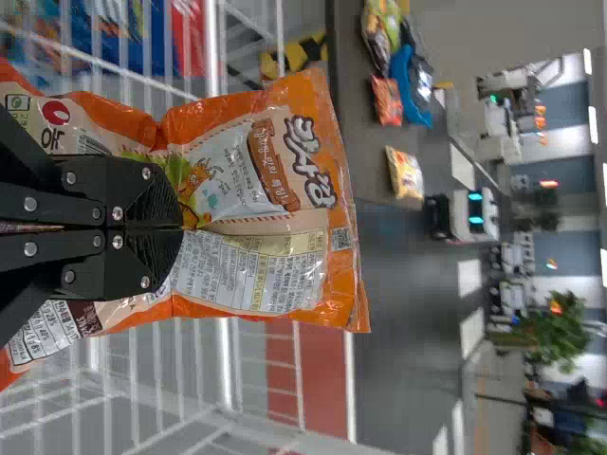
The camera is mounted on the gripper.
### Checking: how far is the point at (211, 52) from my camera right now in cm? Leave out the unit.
41.6

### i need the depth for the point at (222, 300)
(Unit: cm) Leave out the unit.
20.2

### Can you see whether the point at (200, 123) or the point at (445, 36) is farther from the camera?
point at (445, 36)

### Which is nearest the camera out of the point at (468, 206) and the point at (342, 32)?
point at (342, 32)

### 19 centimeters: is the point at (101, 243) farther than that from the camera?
No

